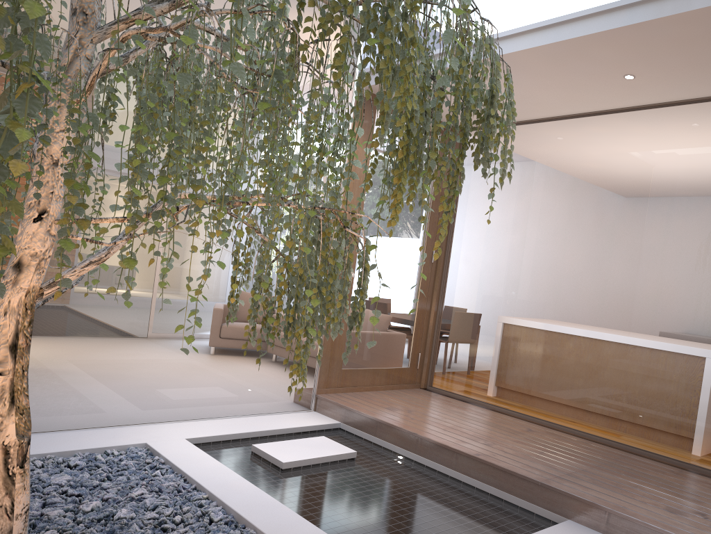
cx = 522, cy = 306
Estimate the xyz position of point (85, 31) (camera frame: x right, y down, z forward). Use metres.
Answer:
(-1.11, -0.69, 1.47)

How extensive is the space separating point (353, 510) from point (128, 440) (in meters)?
1.57

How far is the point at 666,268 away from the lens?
4039 millimetres

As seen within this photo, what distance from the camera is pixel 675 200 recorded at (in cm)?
403

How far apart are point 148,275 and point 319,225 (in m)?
2.29

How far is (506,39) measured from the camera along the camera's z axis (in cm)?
363

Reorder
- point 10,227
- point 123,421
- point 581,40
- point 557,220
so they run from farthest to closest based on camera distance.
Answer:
point 557,220 → point 123,421 → point 581,40 → point 10,227

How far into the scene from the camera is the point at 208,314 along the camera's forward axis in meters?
4.00

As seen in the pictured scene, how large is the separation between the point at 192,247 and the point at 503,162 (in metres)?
0.94

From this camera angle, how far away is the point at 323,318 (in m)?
1.91

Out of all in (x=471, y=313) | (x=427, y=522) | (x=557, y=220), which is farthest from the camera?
(x=471, y=313)

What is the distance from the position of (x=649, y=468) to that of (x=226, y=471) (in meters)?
2.48

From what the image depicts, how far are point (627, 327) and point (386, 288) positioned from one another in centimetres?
216

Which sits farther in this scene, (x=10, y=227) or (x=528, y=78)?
(x=528, y=78)

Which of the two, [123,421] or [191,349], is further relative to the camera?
[191,349]

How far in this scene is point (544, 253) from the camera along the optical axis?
15.6 feet

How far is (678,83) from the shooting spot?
12.4ft

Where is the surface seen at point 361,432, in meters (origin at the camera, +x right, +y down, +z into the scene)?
(-1.14, 0.92, 4.27)

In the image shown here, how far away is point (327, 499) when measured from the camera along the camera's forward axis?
305 centimetres

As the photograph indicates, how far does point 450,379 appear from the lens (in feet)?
17.5

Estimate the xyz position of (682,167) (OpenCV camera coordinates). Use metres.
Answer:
(1.10, -0.95, 4.02)

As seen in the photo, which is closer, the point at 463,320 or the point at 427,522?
the point at 427,522

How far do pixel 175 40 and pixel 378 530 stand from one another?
218 cm
